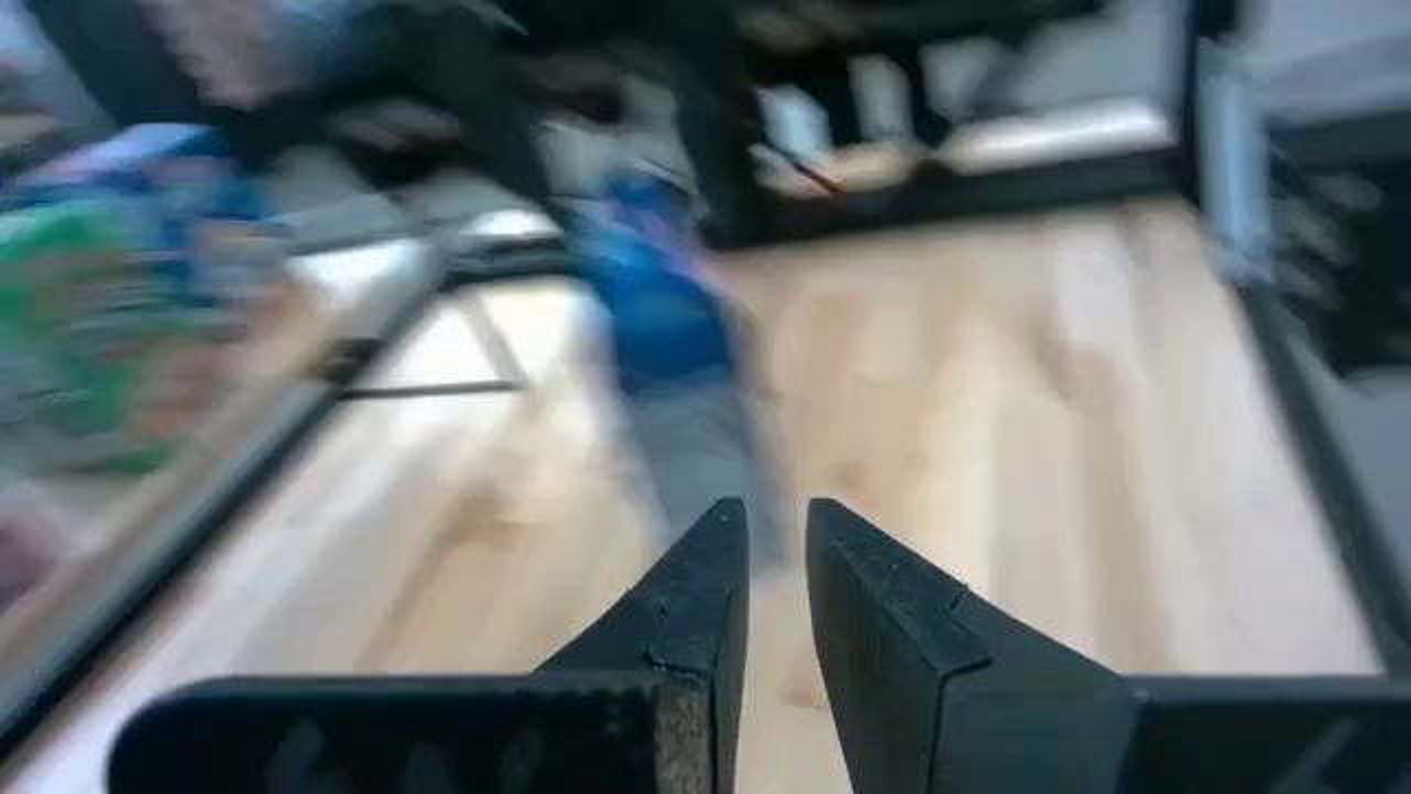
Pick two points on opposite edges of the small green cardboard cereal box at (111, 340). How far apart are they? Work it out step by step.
Actual span ~ 12.0 cm
Endpoints: (111, 230), (111, 466)
Apparent span = 466 - 230 = 236 px
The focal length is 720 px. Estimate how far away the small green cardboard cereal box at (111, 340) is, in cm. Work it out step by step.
Depth = focal length * actual span / apparent span = 720 * 12.0 / 236 = 36.6 cm
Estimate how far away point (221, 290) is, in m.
0.45
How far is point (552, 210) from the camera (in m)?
0.21
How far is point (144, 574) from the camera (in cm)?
54.1
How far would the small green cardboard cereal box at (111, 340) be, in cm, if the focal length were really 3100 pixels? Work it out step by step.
Depth = focal length * actual span / apparent span = 3100 * 12.0 / 236 = 157.6 cm
